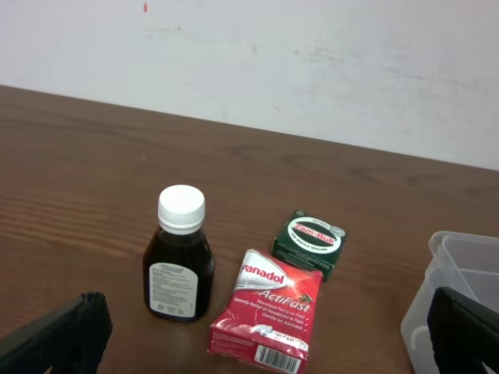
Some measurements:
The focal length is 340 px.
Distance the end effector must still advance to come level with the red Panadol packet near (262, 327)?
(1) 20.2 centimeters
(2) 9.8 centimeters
2

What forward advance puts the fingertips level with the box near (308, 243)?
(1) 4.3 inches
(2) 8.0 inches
2

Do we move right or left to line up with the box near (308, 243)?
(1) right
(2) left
1

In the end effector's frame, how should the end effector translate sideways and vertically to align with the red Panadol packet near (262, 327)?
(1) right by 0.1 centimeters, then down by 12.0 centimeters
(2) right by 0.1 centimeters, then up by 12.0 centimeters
1

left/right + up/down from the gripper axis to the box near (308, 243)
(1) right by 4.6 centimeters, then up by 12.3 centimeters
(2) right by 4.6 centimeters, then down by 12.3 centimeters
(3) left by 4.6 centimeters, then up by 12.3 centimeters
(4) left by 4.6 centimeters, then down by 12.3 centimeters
2

